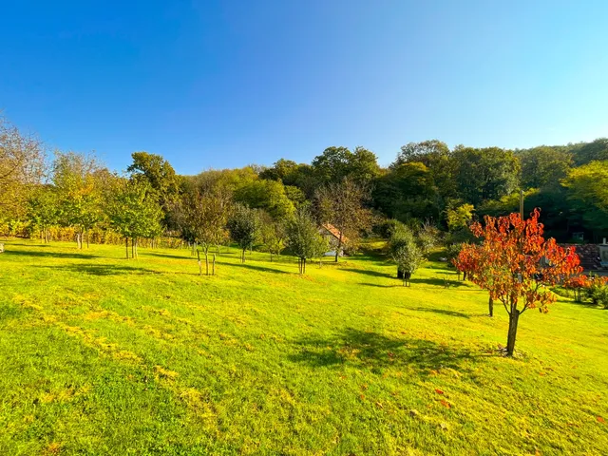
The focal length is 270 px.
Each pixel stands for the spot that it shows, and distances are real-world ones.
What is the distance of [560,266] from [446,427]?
22.6 ft

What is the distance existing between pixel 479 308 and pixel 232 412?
58.7ft

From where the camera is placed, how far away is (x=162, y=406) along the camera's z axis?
5141mm

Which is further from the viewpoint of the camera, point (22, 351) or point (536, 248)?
point (536, 248)

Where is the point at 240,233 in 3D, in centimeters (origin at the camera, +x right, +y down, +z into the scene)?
(-599, 50, 2597)

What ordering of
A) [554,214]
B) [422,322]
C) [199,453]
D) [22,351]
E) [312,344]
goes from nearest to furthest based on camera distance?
[199,453], [22,351], [312,344], [422,322], [554,214]

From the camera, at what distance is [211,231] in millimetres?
16125

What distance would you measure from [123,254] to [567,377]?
25.8 m

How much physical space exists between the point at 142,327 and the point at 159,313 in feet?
3.93

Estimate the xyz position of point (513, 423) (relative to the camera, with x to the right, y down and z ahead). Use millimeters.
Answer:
(4646, 4330, 6070)

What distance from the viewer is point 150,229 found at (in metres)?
19.0

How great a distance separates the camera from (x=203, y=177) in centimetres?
7156

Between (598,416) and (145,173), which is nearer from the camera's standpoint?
(598,416)

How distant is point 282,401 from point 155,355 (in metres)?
3.35

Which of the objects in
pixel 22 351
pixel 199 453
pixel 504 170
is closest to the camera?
pixel 199 453

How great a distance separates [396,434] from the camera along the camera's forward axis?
5.27m

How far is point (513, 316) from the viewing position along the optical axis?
9.83m

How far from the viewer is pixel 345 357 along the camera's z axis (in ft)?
27.0

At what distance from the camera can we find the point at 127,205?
18.1 meters

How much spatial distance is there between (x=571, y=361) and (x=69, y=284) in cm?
1913

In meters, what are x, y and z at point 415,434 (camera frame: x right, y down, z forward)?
(2.18, 4.03, 5.34)

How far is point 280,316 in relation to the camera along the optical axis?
35.7 ft

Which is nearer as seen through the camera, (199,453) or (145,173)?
(199,453)
